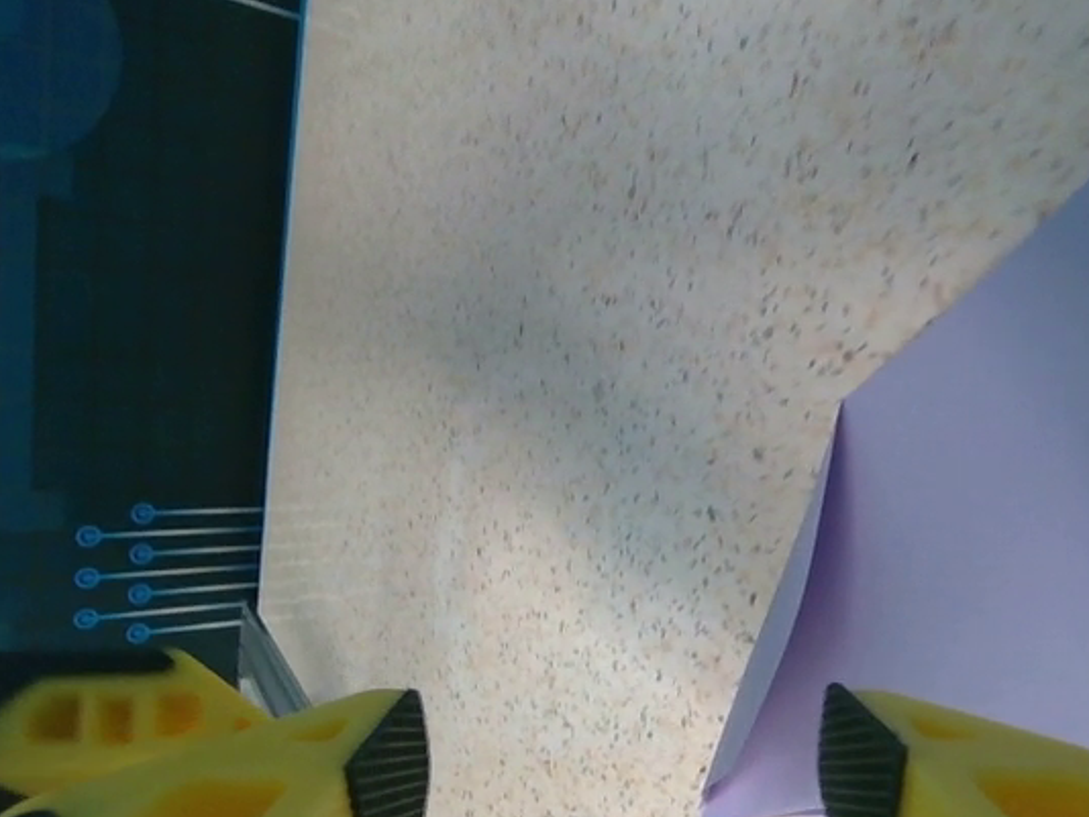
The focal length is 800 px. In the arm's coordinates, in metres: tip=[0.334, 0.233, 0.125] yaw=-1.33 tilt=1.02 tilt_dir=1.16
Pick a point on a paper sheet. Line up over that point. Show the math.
Paper sheet: pixel (1039, 547)
Spot straight below the gripper: (1072, 624)
Error right in the image ≈ -0.006 m
Error up in the image ≈ 0.016 m
Image right, in the arm's axes = (cos(yaw), sin(yaw)) = (cos(-1.33), sin(-1.33)) = (0.238, -0.971)
Image up, in the arm's axes = (-sin(yaw), cos(yaw)) = (0.971, 0.238)
Move = error right × image right + error up × image up = -0.006 × (0.238, -0.971) + 0.016 × (0.971, 0.238) = (0.014, 0.010) m
New position = tip + move = (0.334, 0.233) + (0.014, 0.010) = (0.348, 0.243) m
Distance to move = √(0.014² + 0.010²) = 0.017 m
Lined up before moving (within 0.02 m)? 0.017 < 0.02, so yes
